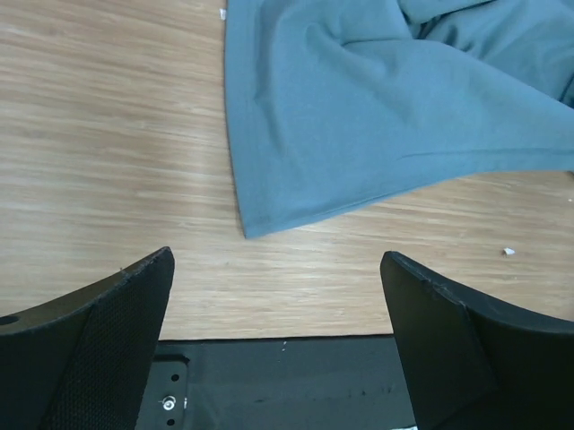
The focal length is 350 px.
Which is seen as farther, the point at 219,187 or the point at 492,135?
the point at 492,135

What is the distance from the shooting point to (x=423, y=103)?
0.315 meters

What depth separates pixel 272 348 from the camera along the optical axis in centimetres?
31.7

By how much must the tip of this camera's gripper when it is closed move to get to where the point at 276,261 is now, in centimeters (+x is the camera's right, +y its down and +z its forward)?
(-0.6, 2.0, 15.7)

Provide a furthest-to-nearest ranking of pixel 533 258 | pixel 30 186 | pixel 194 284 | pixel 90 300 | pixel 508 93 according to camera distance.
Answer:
pixel 533 258 > pixel 508 93 > pixel 194 284 > pixel 30 186 > pixel 90 300

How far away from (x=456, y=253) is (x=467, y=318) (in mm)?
313

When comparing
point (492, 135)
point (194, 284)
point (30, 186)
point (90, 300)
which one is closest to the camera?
point (90, 300)

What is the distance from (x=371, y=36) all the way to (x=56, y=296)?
31.5cm

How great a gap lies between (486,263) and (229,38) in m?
0.342

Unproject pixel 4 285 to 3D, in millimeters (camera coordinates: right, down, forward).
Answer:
(-200, 48, 245)

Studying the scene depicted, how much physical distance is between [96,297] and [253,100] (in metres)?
0.218

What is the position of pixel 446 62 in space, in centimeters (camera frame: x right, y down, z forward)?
(13.6, -13.3, 30.0)

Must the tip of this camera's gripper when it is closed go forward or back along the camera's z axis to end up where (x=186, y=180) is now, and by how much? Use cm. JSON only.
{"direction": "forward", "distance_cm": 12.3}

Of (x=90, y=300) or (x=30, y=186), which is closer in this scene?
(x=90, y=300)

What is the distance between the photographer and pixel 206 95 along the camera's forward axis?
267 millimetres

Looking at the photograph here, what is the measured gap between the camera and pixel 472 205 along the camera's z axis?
363mm

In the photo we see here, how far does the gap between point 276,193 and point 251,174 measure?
0.027 m

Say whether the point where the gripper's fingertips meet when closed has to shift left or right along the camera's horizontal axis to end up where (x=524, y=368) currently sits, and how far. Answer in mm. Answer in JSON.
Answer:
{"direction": "right", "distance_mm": 47}

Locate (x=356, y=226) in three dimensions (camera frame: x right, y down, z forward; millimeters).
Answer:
(63, 8, 325)

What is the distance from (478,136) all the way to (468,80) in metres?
0.058

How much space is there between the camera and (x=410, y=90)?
0.308m

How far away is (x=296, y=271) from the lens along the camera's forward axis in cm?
31.4

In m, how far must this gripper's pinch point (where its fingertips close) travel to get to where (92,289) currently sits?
0.072

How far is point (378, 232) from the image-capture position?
33.3 centimetres

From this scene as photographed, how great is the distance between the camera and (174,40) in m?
0.254

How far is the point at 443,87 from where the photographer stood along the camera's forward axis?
0.310 m

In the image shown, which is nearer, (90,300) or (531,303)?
(90,300)
